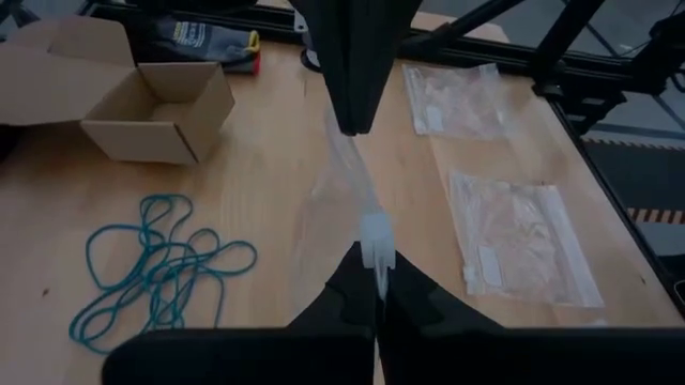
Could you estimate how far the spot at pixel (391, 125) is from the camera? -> 0.481 metres.
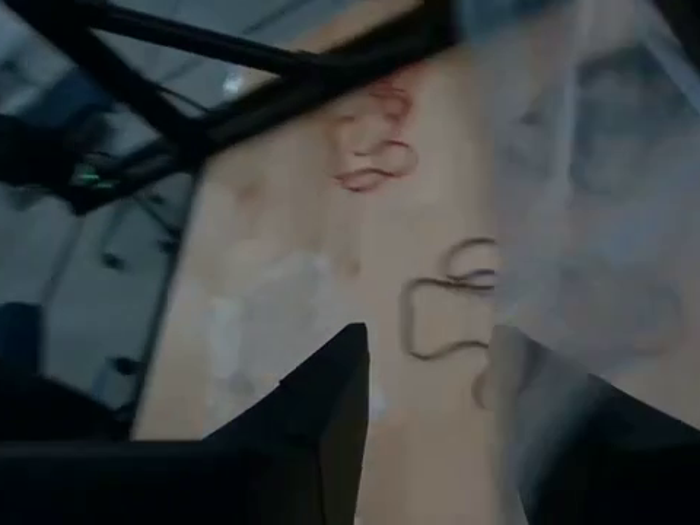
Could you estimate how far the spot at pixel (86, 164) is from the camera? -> 0.744 metres.
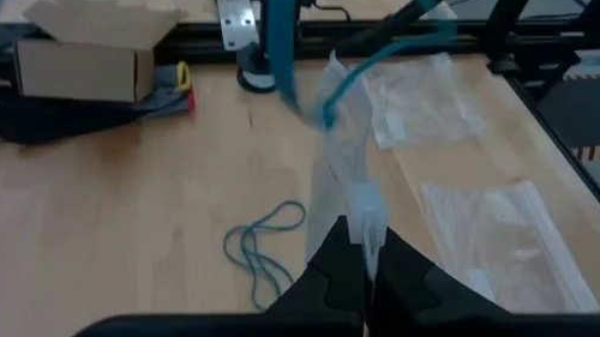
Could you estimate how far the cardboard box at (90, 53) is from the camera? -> 0.381 metres.
